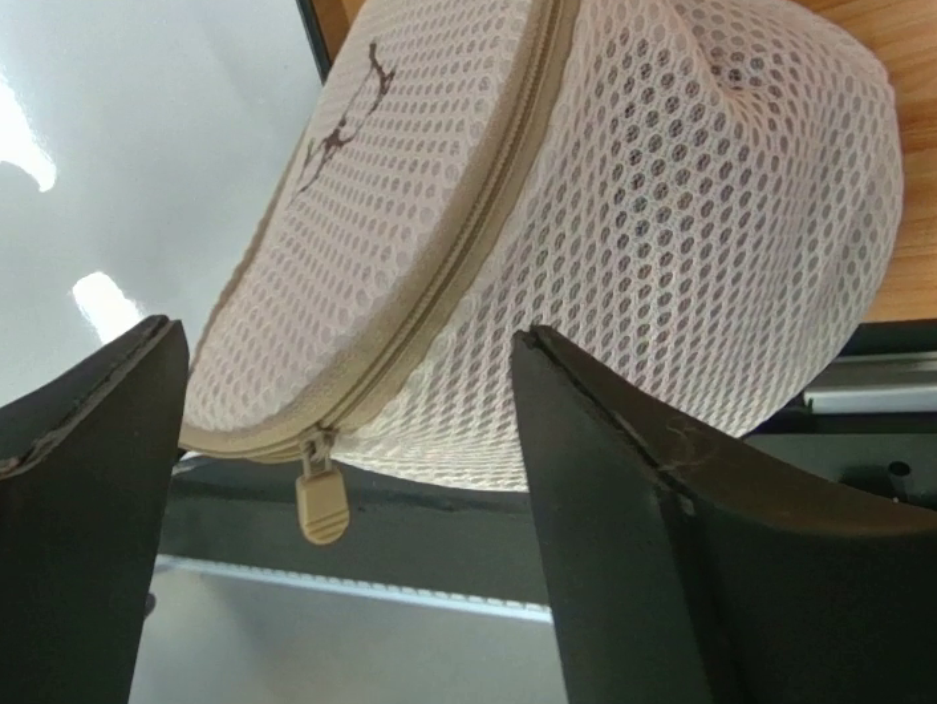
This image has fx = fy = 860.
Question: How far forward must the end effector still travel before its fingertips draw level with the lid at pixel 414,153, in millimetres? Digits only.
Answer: 39

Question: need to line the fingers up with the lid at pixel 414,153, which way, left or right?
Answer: right

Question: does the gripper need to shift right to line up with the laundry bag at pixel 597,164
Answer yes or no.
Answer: Yes.

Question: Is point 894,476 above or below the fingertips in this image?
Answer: Below.

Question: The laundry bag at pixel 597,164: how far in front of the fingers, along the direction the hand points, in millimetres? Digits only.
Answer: 25

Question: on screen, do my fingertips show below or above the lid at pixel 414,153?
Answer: Below.

